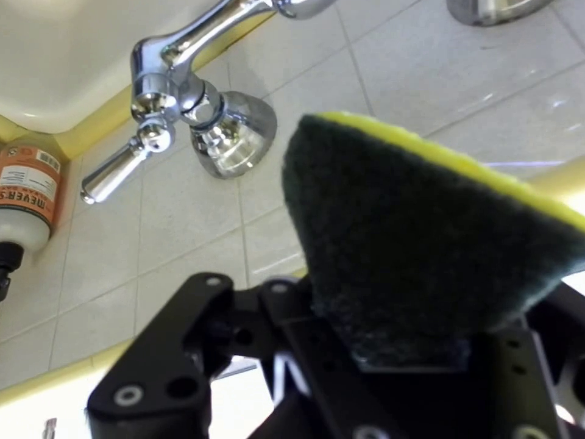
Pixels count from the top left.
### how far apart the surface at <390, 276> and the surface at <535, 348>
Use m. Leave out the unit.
0.032

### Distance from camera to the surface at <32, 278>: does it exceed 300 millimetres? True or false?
True.

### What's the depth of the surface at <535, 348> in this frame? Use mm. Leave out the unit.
94

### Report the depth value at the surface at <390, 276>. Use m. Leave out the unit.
0.093

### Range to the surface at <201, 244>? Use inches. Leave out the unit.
12.9

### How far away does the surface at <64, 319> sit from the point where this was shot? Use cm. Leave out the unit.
38.5

